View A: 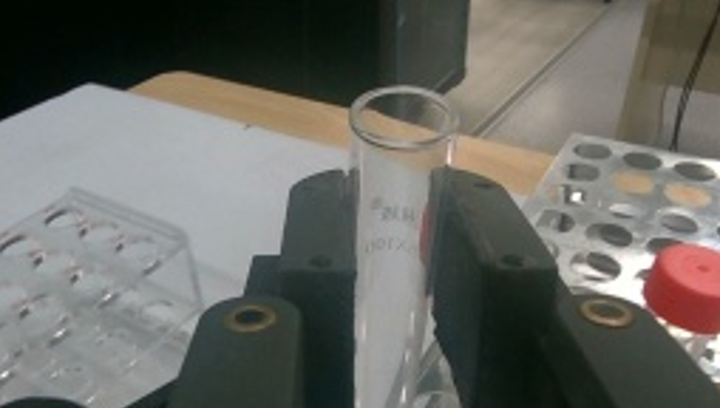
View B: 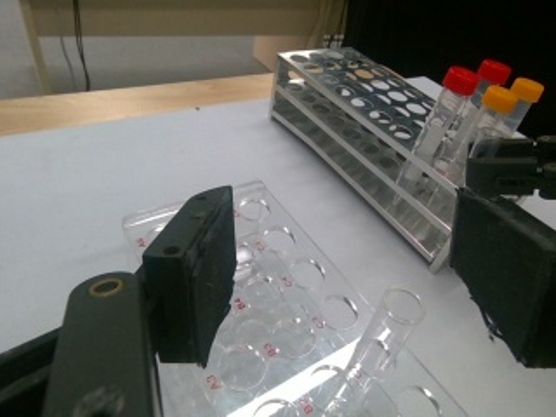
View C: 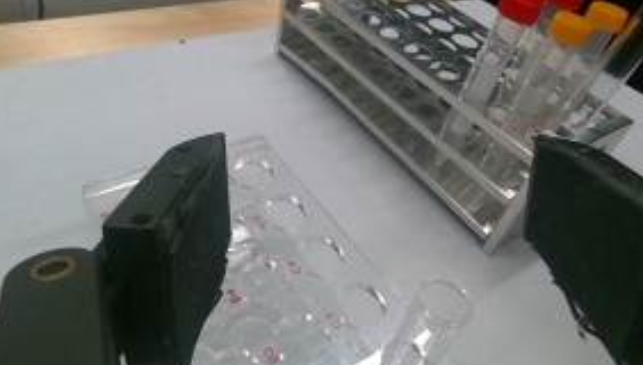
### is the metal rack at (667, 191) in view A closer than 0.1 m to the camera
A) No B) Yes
A) No

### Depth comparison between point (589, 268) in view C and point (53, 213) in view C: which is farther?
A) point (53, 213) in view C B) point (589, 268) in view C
A) point (53, 213) in view C

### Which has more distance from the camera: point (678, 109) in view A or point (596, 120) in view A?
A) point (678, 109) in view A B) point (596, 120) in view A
B) point (596, 120) in view A

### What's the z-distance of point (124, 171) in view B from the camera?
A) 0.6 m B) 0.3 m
B) 0.3 m

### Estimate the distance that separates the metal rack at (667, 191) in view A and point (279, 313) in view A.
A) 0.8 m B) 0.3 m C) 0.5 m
B) 0.3 m

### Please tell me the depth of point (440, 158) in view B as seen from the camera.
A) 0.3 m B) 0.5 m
A) 0.3 m

